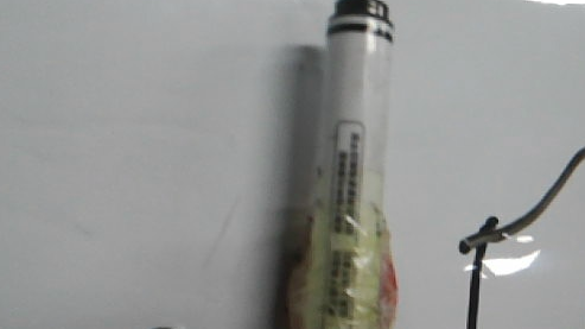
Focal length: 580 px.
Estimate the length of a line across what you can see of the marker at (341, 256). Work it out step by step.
Actual size ≈ 1.9 cm
Opposite edges: (305, 256), (389, 256)
Size in the image = 389 - 305 = 84 px
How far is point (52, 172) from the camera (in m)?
0.109
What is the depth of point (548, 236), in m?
0.184
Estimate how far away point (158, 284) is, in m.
0.120
